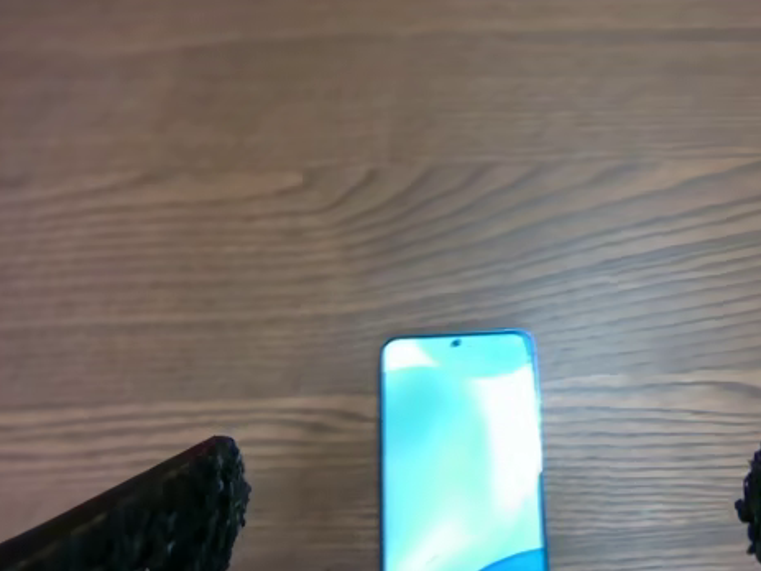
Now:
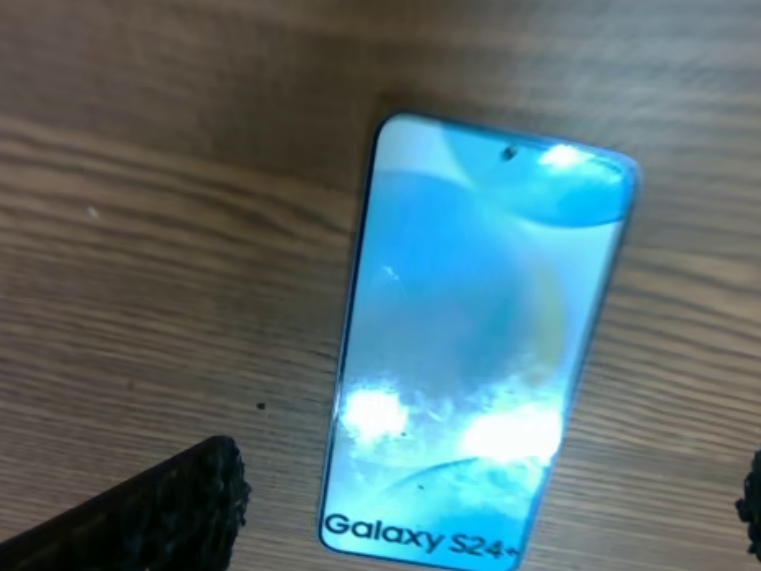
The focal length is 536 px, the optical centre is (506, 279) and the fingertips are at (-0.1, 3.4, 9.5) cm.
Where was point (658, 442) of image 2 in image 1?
[624, 522]
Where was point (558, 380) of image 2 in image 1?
[528, 483]
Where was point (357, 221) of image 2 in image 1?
[377, 409]
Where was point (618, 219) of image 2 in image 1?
[529, 362]
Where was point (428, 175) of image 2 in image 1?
[414, 367]
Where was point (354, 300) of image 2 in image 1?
[383, 464]
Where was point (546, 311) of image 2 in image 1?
[505, 434]
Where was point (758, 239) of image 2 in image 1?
[620, 355]
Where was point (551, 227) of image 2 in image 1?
[492, 378]
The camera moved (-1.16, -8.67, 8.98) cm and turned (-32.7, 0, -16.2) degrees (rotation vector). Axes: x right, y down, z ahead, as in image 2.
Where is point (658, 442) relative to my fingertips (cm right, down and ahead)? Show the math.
Match in image 1: (624, 522)
Lens distortion: small
Without the rotation = (624, 522) rotated by (32.7, 0, 16.2) degrees = (589, 225)
Parallax in y = 225 - 442 = -217 px
Pixels from centre = 225 - 279 = -54 px
Depth = (focal length * move down - pixels from centre * move ahead) / parallax = (536 * (-8.67) - (-54) * 8.98) / (-217) = (-4647.12 - (-484.92)) / (-217) = -4162.2 / (-217) = 19.2 cm
Right of the camera = (x - centre x) * depth / focal length = (658 - 506) * 19.2 / 536 = 5.4 cm
Down from the camera = (y - centre y) * depth / focal length = (442 - 279) * 19.2 / 536 = 5.8 cm
From the fingertips = (right, down, depth) - fingertips = (5.4, 5.8, 19.2) - (-0.1, 3.4, 9.5) = (5.5, 2.4, 9.7) cm
Between the fingers? no
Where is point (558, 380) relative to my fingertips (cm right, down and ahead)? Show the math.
Match in image 1: (528, 483)
Lens distortion: small
Without the rotation = (528, 483) rotated by (32.7, 0, 16.2) degrees = (515, 169)
Parallax in y = 169 - 380 = -211 px
Pixels from centre = 169 - 279 = -110 px
Depth = (focal length * move down - pixels from centre * move ahead) / parallax = (536 * (-8.67) - (-110) * 8.98) / (-211) = (-4647.12 - (-987.8)) / (-211) = -3659.32 / (-211) = 17.3 cm
Right of the camera = (x - centre x) * depth / focal length = (558 - 506) * 17.3 / 536 = 1.7 cm
Down from the camera = (y - centre y) * depth / focal length = (380 - 279) * 17.3 / 536 = 3.3 cm
From the fingertips = (right, down, depth) - fingertips = (1.7, 3.3, 17.3) - (-0.1, 3.4, 9.5) = (1.8, -0.1, 7.8) cm
Between the fingers? no
